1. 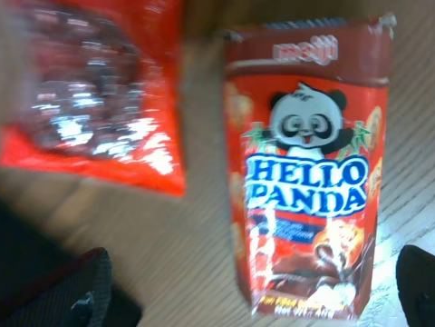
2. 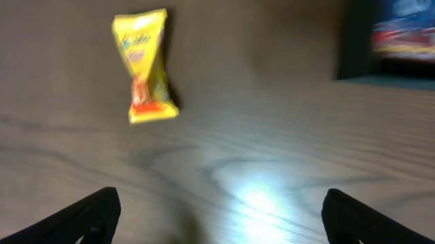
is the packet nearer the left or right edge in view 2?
left
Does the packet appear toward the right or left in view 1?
left
